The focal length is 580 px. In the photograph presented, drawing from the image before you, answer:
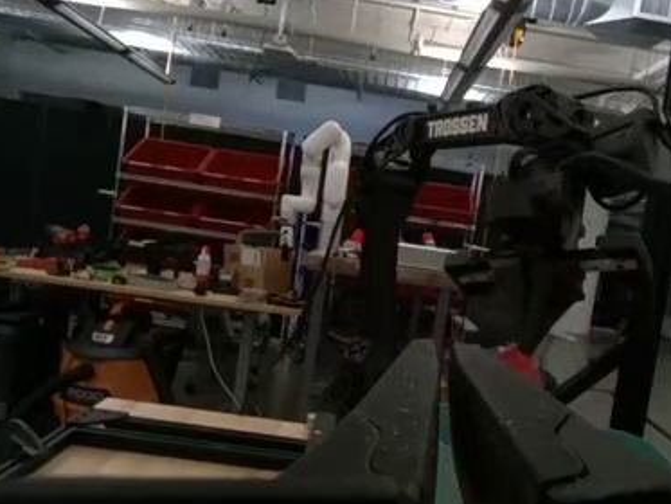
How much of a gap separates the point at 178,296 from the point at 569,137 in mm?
2579

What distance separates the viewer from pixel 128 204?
3.849 meters

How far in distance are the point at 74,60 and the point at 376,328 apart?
527.8 cm

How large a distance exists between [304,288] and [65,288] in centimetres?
123.0

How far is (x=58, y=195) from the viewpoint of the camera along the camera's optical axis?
4.261 meters

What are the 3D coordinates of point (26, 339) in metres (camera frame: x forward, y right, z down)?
(2.856, -1.432, 0.410)

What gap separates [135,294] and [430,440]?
9.819 ft

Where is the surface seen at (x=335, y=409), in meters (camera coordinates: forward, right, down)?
(0.789, 0.001, 0.214)

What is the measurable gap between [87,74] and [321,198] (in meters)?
3.413

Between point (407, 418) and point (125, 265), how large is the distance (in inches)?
140.24

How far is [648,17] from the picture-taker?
3340 mm

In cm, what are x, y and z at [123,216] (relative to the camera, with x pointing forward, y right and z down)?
(382.9, -132.3, -21.7)

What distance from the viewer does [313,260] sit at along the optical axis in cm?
271.5

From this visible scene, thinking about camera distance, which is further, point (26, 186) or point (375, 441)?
point (26, 186)

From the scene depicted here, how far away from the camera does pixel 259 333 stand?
3.520 meters

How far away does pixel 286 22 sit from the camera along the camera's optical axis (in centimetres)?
462.7

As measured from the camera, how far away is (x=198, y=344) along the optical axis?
11.200ft

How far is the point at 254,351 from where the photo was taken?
3.407 meters

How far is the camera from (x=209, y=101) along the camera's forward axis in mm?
5155

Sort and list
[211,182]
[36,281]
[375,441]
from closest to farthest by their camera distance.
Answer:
[375,441], [36,281], [211,182]

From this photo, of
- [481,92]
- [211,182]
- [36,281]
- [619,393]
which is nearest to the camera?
[619,393]

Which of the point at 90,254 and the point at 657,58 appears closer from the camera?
the point at 90,254

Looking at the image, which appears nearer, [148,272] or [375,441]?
[375,441]
